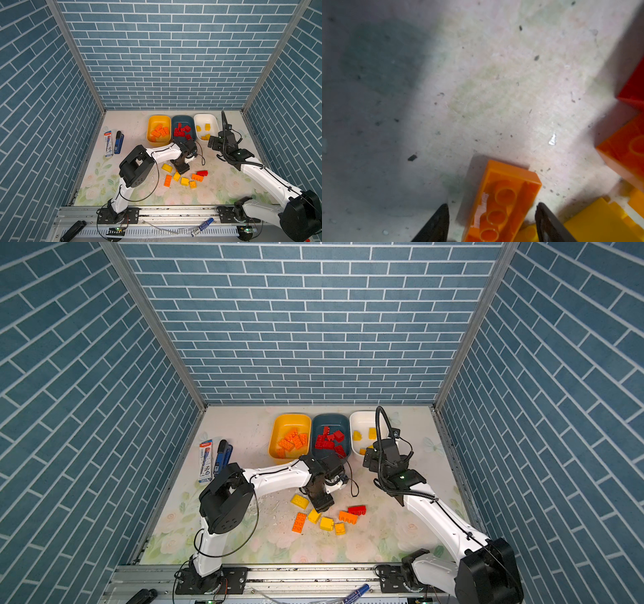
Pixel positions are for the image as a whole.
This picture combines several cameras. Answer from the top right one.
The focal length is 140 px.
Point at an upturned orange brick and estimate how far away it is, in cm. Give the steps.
Position in the image: (509, 187)
Edge pixels: (475, 199), (525, 216)
Size in the image = sqrt((525 - 475)**2 + (216 - 199)**2) = 53 px
Physical size ~ 3.3 cm
Distance from the camera = focal length * physical size / size in the image = 140 * 3.3 / 53 = 8.7 cm
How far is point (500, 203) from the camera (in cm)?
8.2
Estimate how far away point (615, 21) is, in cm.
6.7
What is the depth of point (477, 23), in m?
0.063
